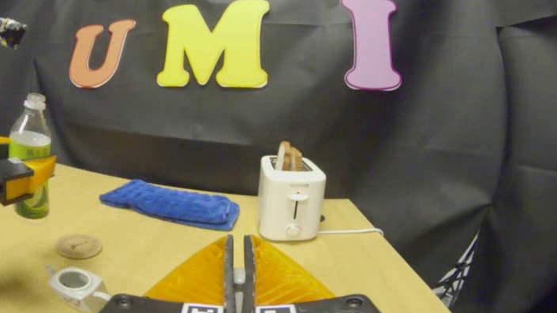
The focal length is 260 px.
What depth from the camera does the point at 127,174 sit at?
79.4cm

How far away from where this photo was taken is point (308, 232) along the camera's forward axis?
1.692ft

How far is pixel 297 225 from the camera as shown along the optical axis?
503 millimetres

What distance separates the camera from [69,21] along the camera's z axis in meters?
0.727

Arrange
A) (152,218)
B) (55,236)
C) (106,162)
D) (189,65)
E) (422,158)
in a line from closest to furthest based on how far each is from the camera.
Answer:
(55,236)
(152,218)
(422,158)
(189,65)
(106,162)

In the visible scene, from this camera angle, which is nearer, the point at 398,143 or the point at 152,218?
the point at 152,218

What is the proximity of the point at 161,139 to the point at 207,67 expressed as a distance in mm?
297

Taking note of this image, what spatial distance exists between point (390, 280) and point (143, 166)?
0.799 m

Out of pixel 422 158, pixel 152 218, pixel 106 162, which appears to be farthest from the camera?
pixel 106 162

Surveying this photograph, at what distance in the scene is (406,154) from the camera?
0.645 meters

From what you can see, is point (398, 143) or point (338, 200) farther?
point (338, 200)

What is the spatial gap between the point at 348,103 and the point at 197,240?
0.528m

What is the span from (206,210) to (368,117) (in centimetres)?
50.0

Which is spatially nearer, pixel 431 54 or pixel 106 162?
pixel 431 54

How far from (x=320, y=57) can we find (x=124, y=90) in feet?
2.192

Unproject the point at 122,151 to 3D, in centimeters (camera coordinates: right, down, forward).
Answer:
(-54.2, -0.4, 77.4)

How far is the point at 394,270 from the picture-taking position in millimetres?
393

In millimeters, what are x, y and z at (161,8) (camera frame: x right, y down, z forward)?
(-407, -595, 690)

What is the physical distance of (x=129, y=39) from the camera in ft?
2.360

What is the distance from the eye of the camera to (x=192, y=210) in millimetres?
602

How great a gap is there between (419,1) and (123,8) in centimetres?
108.0

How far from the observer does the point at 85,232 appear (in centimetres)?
41.3

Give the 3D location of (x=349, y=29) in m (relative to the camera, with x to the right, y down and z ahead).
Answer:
(0.207, -0.381, 0.596)
